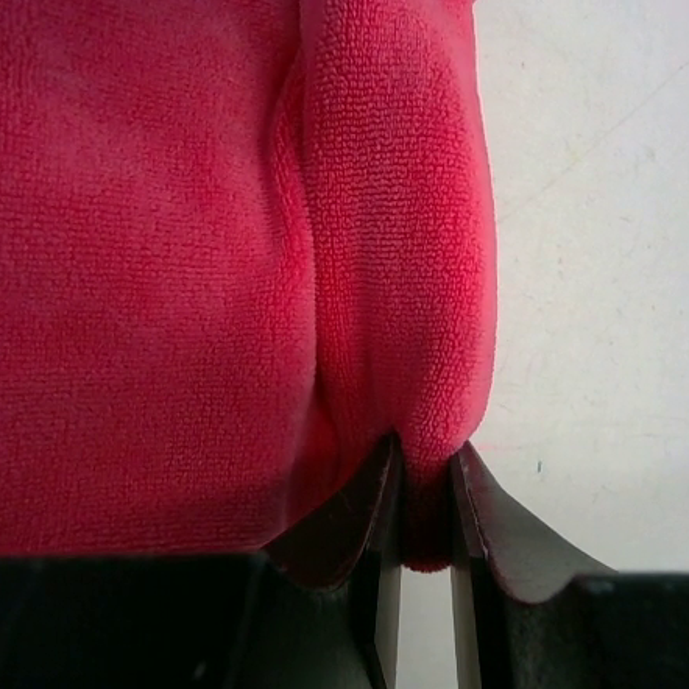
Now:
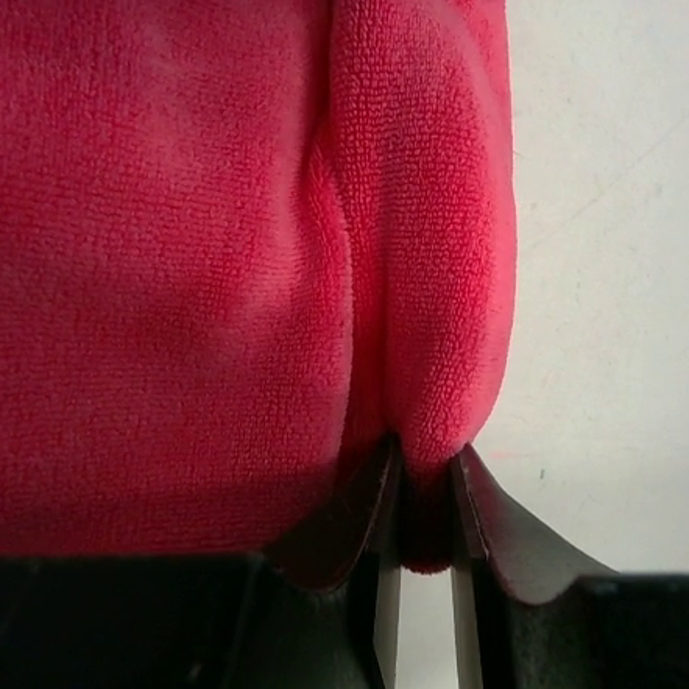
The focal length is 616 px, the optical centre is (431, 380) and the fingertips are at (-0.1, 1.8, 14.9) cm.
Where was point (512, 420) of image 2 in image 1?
[495, 409]
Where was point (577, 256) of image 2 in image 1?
[555, 230]
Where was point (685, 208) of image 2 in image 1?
[686, 171]
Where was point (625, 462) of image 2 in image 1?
[645, 450]
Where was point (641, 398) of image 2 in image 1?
[656, 380]
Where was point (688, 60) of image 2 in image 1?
[673, 11]
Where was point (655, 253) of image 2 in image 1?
[654, 222]
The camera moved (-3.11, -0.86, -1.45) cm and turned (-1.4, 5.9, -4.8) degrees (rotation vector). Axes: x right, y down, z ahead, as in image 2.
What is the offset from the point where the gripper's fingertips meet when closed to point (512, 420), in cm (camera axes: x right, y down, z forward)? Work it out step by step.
Match in image 1: (495, 409)
Lens distortion: small
Without the rotation = (495, 409) rotated by (1.4, -5.9, 4.8) degrees = (429, 396)
Disparity in x = 429 - 512 = -83 px
Pixels from centre = 429 - 431 = -2 px
Depth = (focal length · move right - pixels from centre · move ahead) / disparity = (616 · (-3.11) - (-2) · (-1.45)) / (-83) = (-1915.76 - 2.9) / (-83) = -1918.66 / (-83) = 23.1 cm
Right of the camera = (x - centre x) · depth / focal length = (512 - 431) · 23.1 / 616 = 3.0 cm
Down from the camera = (y - centre y) · depth / focal length = (420 - 380) · 23.1 / 616 = 1.5 cm
Offset = (right, down, depth) - fingertips = (3.0, 1.5, 23.1) - (-0.1, 1.8, 14.9) = (3.1, -0.3, 8.2) cm
Is that point where the fingertips would close? no
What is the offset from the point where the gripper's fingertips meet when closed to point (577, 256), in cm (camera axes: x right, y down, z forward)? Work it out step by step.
Match in image 1: (555, 230)
Lens distortion: small
Without the rotation = (555, 230) rotated by (1.4, -5.9, 4.8) degrees = (503, 225)
Disparity in x = 503 - 577 = -74 px
Pixels from centre = 503 - 431 = 72 px
Depth = (focal length · move right - pixels from centre · move ahead) / disparity = (616 · (-3.11) - 72 · (-1.45)) / (-74) = (-1915.76 - (-104.4)) / (-74) = -1811.36 / (-74) = 24.5 cm
Right of the camera = (x - centre x) · depth / focal length = (577 - 431) · 24.5 / 616 = 5.8 cm
Down from the camera = (y - centre y) · depth / focal length = (256 - 380) · 24.5 / 616 = -4.9 cm
Offset = (right, down, depth) - fingertips = (5.8, -4.9, 24.5) - (-0.1, 1.8, 14.9) = (5.9, -6.7, 9.6) cm
Is that point where the fingertips would close? no
